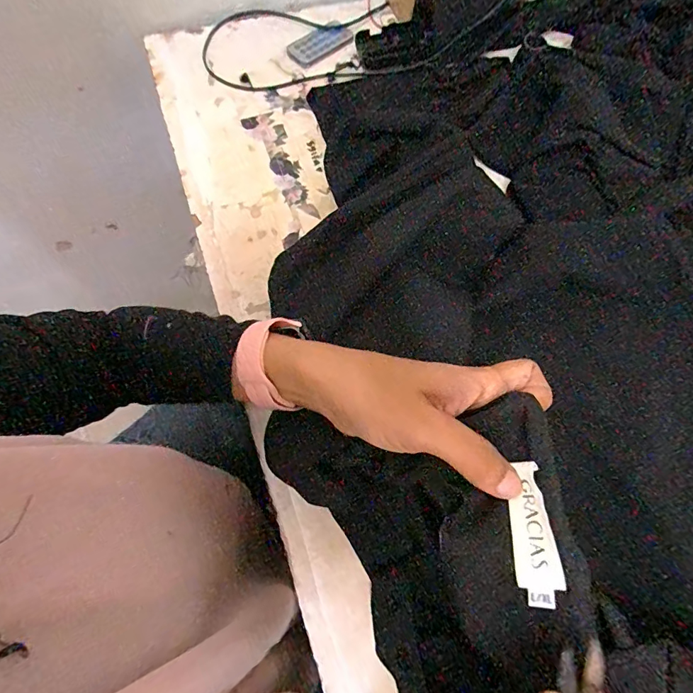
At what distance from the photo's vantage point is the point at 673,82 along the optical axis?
0.45 m

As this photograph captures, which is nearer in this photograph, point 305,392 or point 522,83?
point 305,392

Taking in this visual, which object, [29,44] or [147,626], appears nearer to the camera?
[147,626]

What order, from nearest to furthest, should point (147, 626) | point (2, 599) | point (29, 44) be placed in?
point (2, 599)
point (147, 626)
point (29, 44)

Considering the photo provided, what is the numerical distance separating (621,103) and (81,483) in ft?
1.87

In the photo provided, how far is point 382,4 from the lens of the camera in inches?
21.87

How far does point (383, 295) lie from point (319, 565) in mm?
240

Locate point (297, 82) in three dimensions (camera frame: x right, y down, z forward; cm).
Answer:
(-5.7, -30.8, 51.0)

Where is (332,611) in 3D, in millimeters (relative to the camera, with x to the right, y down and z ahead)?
(-11, 207, 341)

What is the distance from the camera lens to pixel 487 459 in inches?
8.11

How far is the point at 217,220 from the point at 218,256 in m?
0.04

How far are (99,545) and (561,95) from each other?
565 mm

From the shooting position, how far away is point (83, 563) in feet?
0.56

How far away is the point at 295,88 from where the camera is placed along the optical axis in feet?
1.66

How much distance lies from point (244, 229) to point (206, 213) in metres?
0.04

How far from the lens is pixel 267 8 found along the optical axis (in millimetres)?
548

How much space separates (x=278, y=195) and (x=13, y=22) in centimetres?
29.7

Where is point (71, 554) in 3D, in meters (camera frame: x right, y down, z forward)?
(-0.106, 0.080, 0.168)

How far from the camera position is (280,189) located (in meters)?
0.47

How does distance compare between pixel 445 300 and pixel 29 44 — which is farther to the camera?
pixel 29 44

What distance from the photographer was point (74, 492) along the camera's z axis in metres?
0.18

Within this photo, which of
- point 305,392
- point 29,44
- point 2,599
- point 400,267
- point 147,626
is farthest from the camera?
point 29,44

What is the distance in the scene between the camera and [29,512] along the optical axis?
160 millimetres
